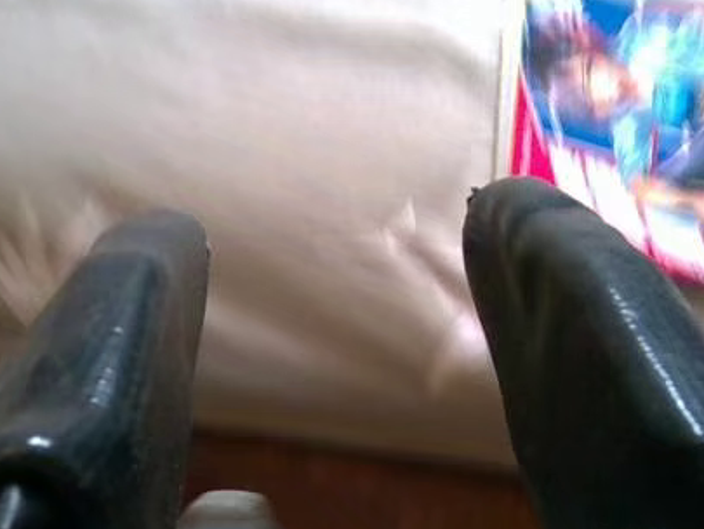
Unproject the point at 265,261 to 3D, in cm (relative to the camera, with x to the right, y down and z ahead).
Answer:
(-3.9, -0.1, 30.4)

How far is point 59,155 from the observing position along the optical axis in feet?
0.930

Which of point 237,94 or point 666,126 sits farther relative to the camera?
point 666,126

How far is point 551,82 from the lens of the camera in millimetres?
351

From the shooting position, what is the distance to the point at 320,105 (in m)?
0.319

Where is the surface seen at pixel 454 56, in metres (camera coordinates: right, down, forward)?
(0.048, -0.099, 0.345)

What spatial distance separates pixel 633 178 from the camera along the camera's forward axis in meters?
0.350

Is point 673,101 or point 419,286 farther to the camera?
point 673,101

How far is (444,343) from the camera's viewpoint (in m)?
0.324

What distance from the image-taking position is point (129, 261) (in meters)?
0.069

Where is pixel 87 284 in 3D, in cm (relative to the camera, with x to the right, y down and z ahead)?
(-2.6, 0.2, 6.5)

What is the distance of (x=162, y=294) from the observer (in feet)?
0.220

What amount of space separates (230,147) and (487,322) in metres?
0.231

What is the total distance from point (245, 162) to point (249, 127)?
1.6 centimetres

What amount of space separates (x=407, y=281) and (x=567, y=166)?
9.8 cm

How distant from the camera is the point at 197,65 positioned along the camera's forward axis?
308mm

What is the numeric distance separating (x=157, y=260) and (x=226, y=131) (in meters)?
0.243

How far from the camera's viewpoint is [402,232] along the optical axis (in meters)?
0.317

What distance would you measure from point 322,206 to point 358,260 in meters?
0.029

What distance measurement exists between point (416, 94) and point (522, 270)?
0.268m

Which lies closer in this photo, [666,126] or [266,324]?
[266,324]
